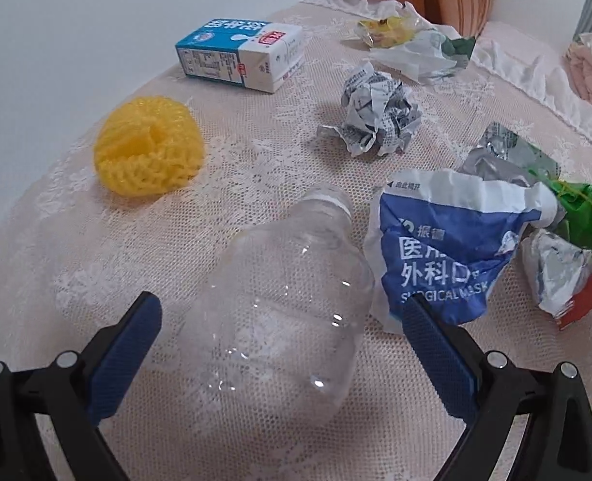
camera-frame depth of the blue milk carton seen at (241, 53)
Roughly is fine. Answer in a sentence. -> The distance from the camera to the blue milk carton seen at (241, 53) is 20cm.
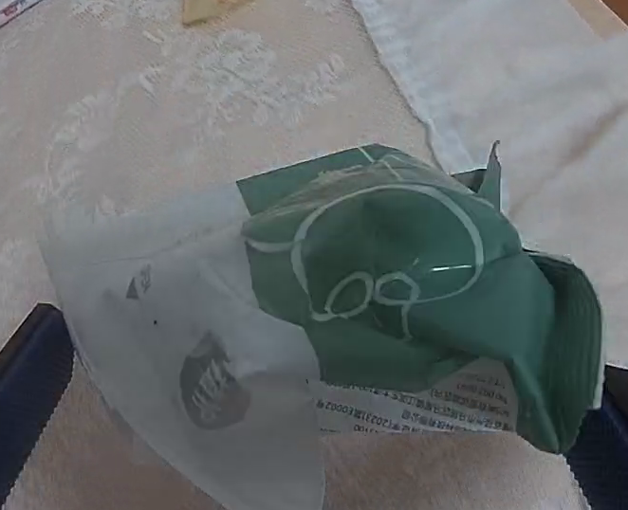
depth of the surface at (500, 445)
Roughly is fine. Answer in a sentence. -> The distance from the camera to the surface at (500, 445) is 17cm.
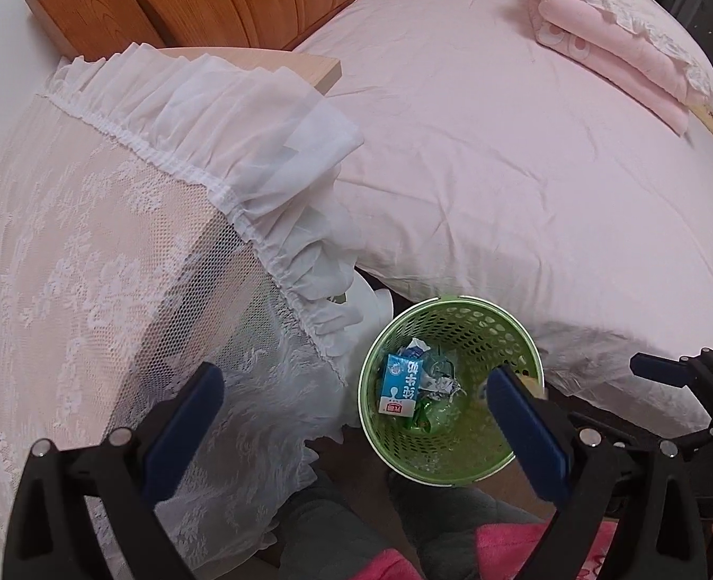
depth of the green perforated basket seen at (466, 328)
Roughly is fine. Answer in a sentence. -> The distance from the camera to the green perforated basket seen at (466, 328) is 53cm.
